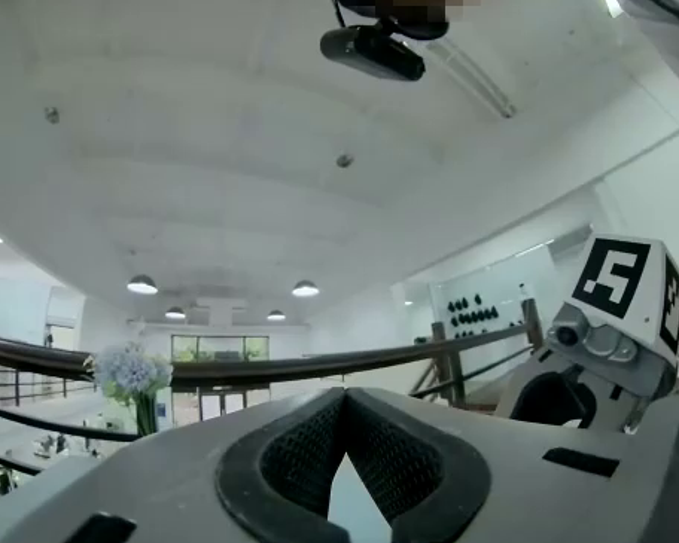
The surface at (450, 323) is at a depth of 476 cm.
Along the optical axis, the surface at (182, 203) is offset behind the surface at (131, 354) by 309 cm.
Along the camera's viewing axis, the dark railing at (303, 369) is 74 cm out.
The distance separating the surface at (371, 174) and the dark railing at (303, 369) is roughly 337 cm.
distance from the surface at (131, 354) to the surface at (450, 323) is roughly 544 cm
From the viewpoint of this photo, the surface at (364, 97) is 223 cm away.
